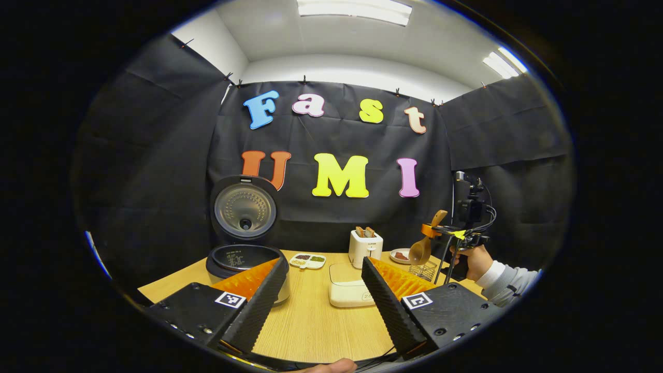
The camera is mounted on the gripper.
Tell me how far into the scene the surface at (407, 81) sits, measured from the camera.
44.3 inches

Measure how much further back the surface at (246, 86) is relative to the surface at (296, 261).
13.3 inches

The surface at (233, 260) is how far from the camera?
15.8 inches

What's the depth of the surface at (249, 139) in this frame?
38.3 inches

